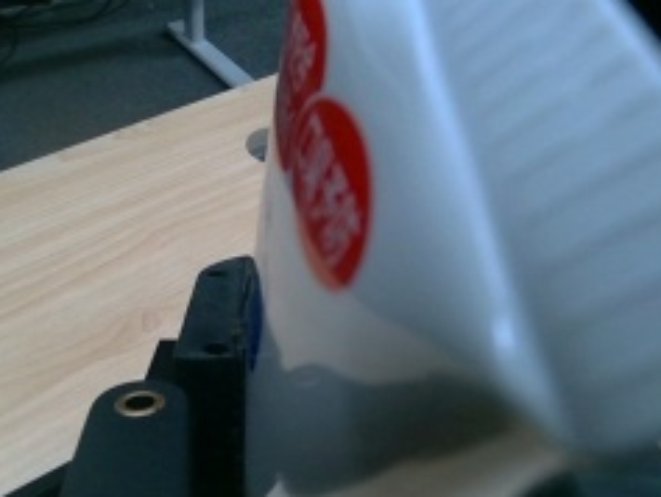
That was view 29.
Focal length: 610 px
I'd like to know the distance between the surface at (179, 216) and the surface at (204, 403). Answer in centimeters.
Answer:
roughly 34.5 cm
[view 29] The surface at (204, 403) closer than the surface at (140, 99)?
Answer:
yep
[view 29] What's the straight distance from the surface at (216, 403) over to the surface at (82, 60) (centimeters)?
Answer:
roughly 185.8 cm
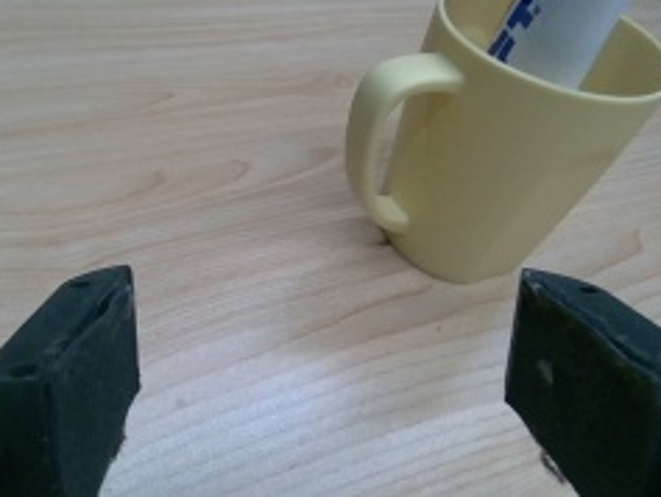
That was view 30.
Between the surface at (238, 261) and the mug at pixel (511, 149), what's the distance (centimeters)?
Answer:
roughly 11.4 cm
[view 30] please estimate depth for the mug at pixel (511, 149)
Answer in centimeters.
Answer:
roughly 21.6 cm
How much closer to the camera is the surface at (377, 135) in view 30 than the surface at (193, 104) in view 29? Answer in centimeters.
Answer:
28.4 cm
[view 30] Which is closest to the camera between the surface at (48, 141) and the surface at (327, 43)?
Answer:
the surface at (48, 141)
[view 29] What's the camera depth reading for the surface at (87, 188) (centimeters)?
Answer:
roughly 41.5 cm
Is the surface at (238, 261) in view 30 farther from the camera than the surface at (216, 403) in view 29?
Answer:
yep
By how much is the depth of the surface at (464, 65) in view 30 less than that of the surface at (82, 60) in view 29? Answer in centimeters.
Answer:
149.3 cm
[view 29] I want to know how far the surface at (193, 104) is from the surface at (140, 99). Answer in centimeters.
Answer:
roughly 120.8 cm
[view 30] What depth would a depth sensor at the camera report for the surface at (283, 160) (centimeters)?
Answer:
roughly 30.5 cm
